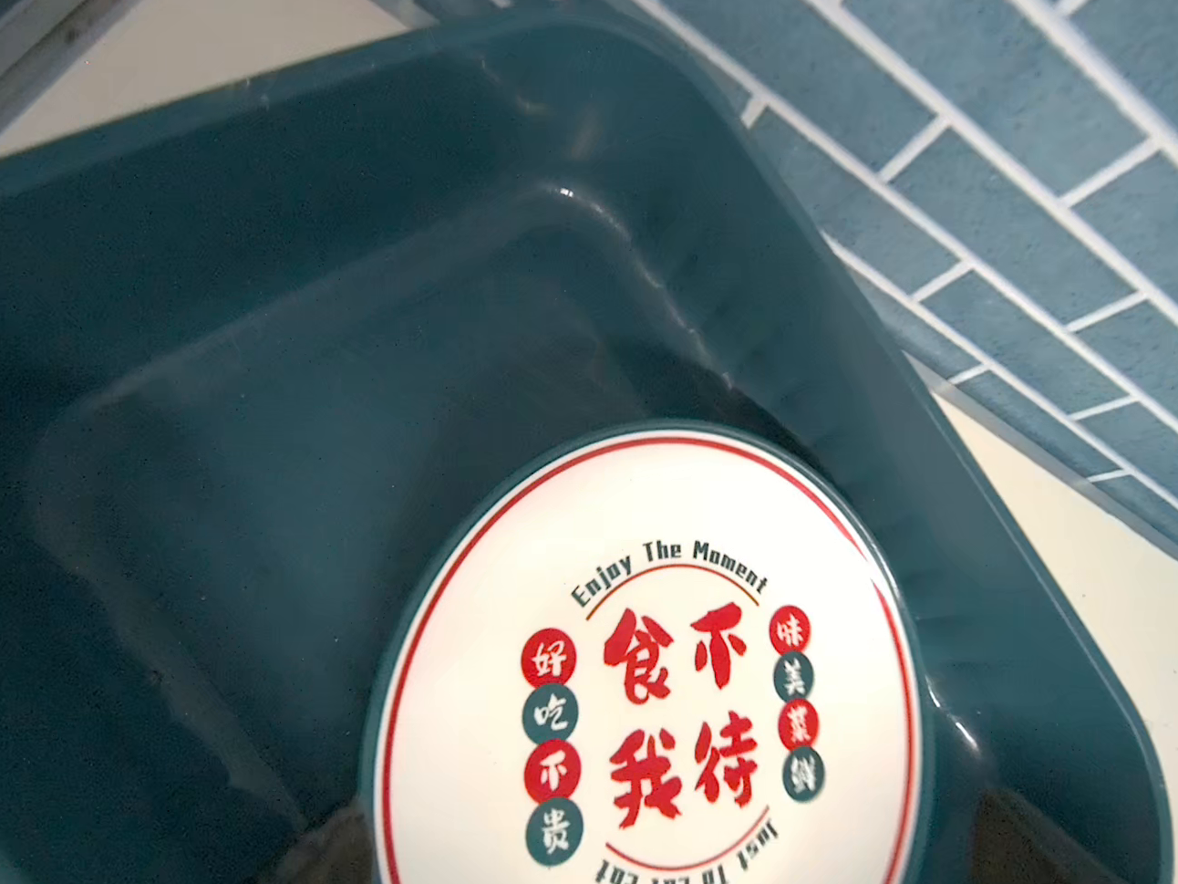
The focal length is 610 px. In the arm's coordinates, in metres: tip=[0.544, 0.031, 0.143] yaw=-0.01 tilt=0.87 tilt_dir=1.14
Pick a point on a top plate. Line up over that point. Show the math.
Top plate: at (646, 740)
Where the gripper would land: (510, 750)
Gap right in the image ≈ 0.047 m
Gap up in the image ≈ -0.001 m
Image right, in the arm's axes = (cos(yaw), sin(yaw)) = (cos(-0.01), sin(-0.01)) = (1.000, -0.010)
Image up, in the arm's axes = (-sin(yaw), cos(yaw)) = (0.010, 1.000)
Move = gap right × image right + gap up × image up = 0.047 × (1.000, -0.010) + (-0.001) × (0.010, 1.000) = (0.047, -0.001) m
New position = tip + move = (0.544, 0.031) + (0.047, -0.001) = (0.591, 0.030) m
Distance to move = √(0.047² + (-0.001)²) = 0.047 m
Lined up before the move (within 0.02 m)? 0.047 ≥ 0.02, so no
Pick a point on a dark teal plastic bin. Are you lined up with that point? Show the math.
Dark teal plastic bin: at (202, 348)
Where the gripper would land: (510, 750)
Gap right in the image ≈ -0.098 m
Gap up in the image ≈ 0.110 m
Image right, in the arm's axes = (cos(yaw), sin(yaw)) = (cos(-0.01), sin(-0.01)) = (1.000, -0.010)
Image up, in the arm's axes = (-sin(yaw), cos(yaw)) = (0.010, 1.000)
Move = gap right × image right + gap up × image up = -0.098 × (1.000, -0.010) + 0.110 × (0.010, 1.000) = (-0.097, 0.111) m
New position = tip + move = (0.544, 0.031) + (-0.097, 0.111) = (0.447, 0.142) m
Distance to move = √((-0.097)² + 0.111²) = 0.147 m
Lined up (within 0.02 m)? 0.147 ≥ 0.02, so no
